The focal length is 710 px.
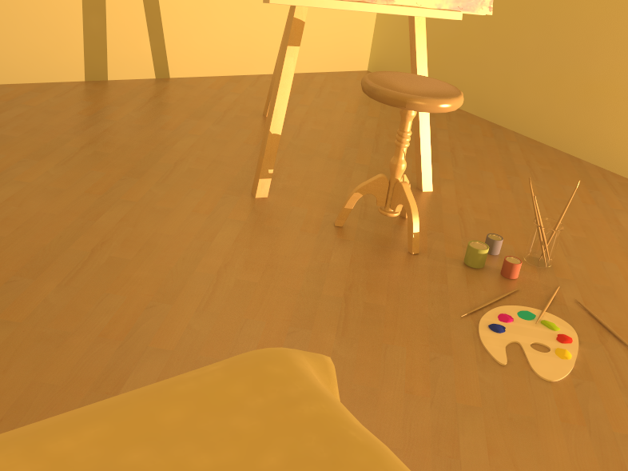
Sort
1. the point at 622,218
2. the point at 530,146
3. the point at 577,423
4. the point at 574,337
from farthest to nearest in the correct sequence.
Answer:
the point at 530,146 > the point at 622,218 > the point at 574,337 > the point at 577,423

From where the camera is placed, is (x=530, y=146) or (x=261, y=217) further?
(x=530, y=146)

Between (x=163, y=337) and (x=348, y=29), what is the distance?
334 centimetres

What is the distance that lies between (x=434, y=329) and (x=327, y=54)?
119 inches

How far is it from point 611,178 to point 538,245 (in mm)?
1320

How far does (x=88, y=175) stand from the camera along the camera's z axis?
2.68 m

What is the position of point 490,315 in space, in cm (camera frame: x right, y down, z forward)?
(54, 24, 213)

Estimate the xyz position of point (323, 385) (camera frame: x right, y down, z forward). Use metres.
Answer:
(0.01, 0.23, 1.09)

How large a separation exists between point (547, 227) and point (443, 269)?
0.44 metres

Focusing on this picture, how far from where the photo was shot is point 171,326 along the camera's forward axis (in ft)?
6.18

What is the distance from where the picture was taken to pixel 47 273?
2038 mm

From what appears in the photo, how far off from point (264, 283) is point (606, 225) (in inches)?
62.9

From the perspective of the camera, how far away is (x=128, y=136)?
3116 mm

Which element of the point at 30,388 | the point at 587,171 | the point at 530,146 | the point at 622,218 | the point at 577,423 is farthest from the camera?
the point at 530,146

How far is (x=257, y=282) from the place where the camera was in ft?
7.02

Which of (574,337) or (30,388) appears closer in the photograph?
(30,388)

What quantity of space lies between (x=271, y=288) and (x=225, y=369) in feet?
3.47

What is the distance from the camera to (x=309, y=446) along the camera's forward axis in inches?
37.1

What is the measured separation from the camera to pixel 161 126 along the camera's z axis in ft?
10.8

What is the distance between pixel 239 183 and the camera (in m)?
2.81

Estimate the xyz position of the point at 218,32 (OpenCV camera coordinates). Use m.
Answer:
(-0.55, -1.18, 4.12)

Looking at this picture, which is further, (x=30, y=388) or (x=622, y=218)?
(x=622, y=218)

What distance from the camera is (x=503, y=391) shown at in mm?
1810
